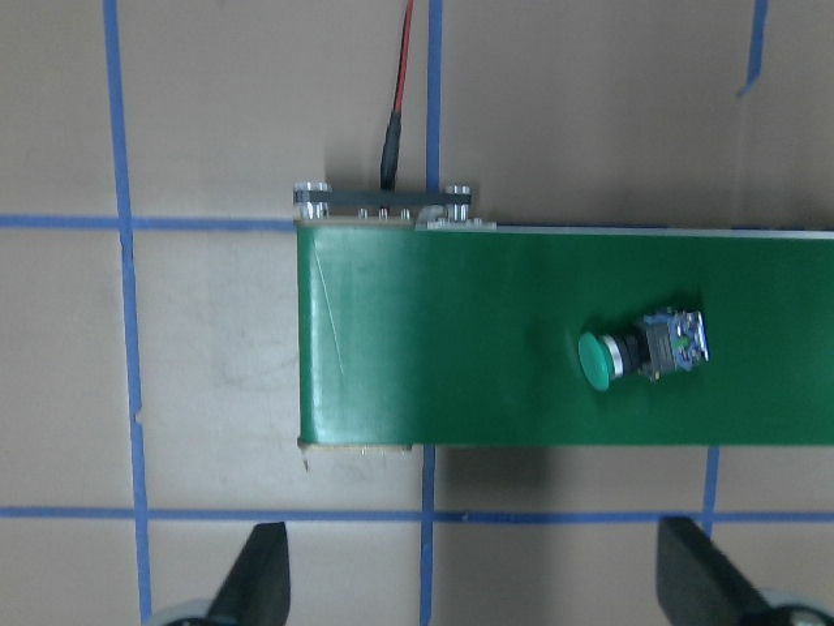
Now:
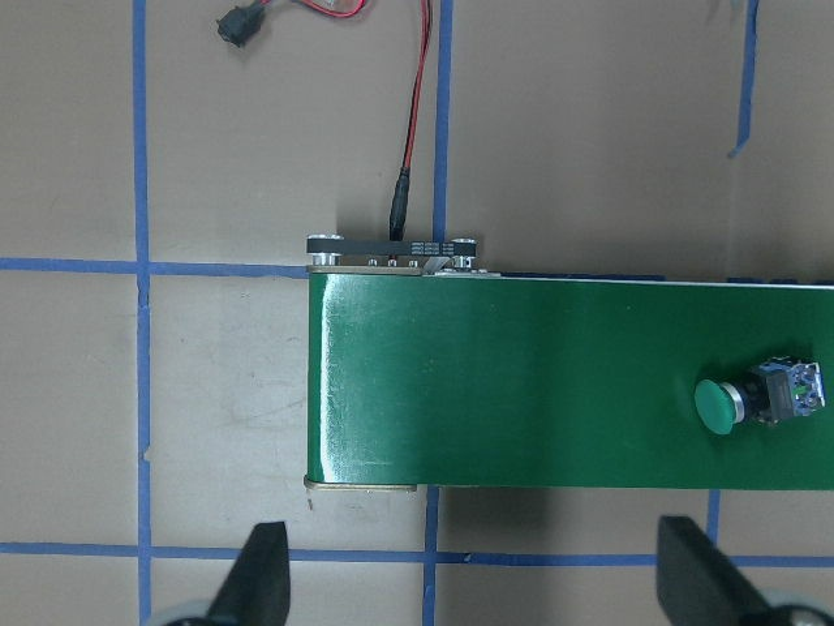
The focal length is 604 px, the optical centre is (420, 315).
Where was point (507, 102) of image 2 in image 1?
[504, 40]
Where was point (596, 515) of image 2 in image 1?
[596, 472]
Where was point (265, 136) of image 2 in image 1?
[246, 82]
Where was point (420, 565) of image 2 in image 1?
[417, 524]
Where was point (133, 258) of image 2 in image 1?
[114, 213]
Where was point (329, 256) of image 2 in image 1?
[317, 208]
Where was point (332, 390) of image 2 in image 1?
[323, 350]
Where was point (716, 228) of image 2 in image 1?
[725, 174]
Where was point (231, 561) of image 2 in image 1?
[227, 521]
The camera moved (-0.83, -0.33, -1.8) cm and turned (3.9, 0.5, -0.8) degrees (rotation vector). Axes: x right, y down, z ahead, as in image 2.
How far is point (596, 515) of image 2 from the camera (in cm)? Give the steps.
Match in image 1: (596, 472)
Lens distortion: small
Without the rotation = (596, 472) rotated by (-3.9, -0.5, 0.8) degrees = (591, 519)
Disparity in x = 591 - 596 = -5 px, too small to triangulate
Depth ≈ 51.5 cm
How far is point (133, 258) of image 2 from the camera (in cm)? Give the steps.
Match in image 1: (114, 213)
Lens distortion: small
Without the rotation = (114, 213) rotated by (-3.9, -0.5, 0.8) degrees = (111, 250)
Disparity in x = 111 - 133 = -22 px
Pixels from centre = 111 - 420 = -309 px
Depth = (focal length · move right - pixels from centre · move ahead) / disparity = (604 · (-0.83) - (-309) · (-1.8)) / (-22) = (-501.32 - 556.2) / (-22) = -1057.52 / (-22) = 48.1 cm
